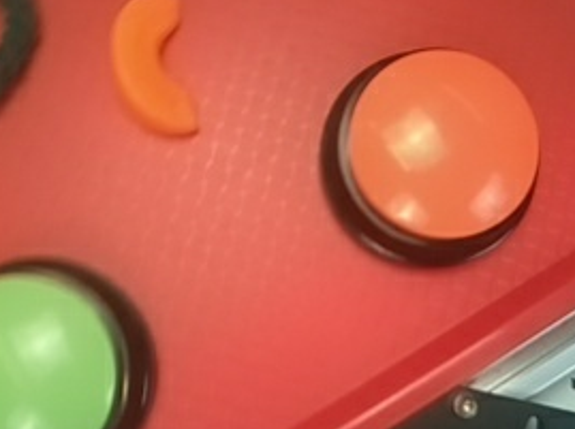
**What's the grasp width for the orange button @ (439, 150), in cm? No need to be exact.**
7cm

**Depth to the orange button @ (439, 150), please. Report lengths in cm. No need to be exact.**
25cm

